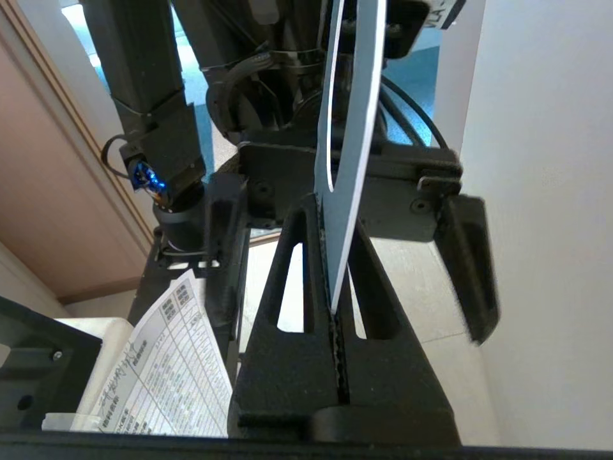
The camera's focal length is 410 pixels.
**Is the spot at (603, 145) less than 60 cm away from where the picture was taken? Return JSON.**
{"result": true}

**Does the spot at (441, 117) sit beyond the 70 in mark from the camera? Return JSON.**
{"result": false}

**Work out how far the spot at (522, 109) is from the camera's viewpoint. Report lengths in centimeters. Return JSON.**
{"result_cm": 65.6}

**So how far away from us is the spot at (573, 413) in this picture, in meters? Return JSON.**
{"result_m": 0.543}

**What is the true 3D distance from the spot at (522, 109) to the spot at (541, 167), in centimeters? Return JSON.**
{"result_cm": 11.4}

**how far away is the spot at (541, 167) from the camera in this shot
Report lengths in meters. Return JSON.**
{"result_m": 0.600}

